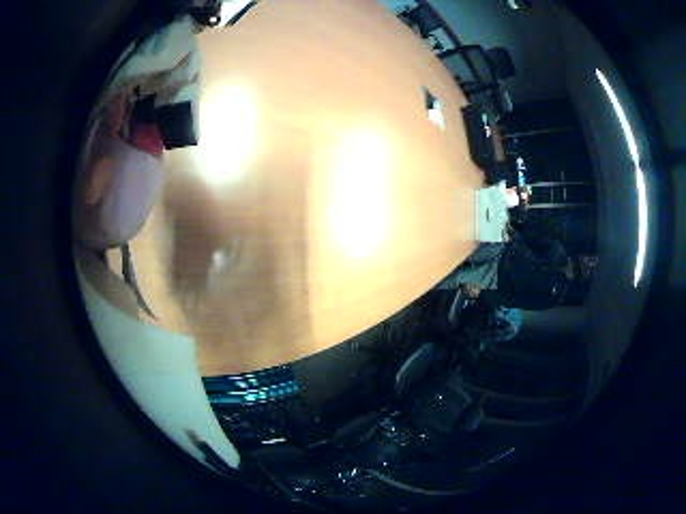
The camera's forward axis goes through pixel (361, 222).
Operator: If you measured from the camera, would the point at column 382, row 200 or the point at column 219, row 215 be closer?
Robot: point at column 219, row 215
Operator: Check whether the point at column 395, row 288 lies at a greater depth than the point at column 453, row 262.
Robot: no
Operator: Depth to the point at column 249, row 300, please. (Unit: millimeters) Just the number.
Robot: 177
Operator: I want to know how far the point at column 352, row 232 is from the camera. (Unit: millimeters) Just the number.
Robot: 290
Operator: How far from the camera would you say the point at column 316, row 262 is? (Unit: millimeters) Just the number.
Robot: 245
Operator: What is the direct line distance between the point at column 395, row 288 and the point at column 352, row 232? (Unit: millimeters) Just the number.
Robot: 196
